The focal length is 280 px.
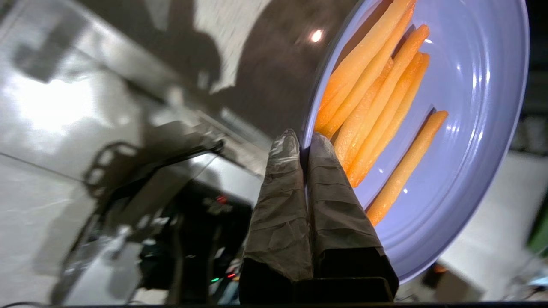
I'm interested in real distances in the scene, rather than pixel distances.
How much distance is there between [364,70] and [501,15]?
4.45 inches

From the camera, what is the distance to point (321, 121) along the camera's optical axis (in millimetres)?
139

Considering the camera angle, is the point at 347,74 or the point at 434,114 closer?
the point at 347,74

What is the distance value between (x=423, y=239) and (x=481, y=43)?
0.146m

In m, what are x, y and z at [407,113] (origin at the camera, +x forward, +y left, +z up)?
(0.189, -0.091, 0.030)

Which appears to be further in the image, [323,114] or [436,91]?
[436,91]

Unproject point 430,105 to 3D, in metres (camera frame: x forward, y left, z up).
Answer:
(0.197, -0.112, 0.038)

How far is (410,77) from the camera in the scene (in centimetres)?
17.0

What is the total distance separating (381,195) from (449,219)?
0.074 meters

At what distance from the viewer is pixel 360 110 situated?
15.2cm

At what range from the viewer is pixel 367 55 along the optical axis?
5.46 inches

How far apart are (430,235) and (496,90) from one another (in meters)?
0.118

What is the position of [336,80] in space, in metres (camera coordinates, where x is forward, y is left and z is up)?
(0.137, -0.031, 0.038)

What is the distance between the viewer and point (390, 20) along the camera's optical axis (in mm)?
138

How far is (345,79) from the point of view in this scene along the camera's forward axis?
0.137m

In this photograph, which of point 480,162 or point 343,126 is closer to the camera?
point 343,126

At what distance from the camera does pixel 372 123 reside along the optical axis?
0.159 m

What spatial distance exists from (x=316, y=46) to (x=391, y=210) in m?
0.145

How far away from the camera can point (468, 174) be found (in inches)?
8.61

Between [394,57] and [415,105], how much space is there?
45 mm

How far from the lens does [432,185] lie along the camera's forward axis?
0.216 m
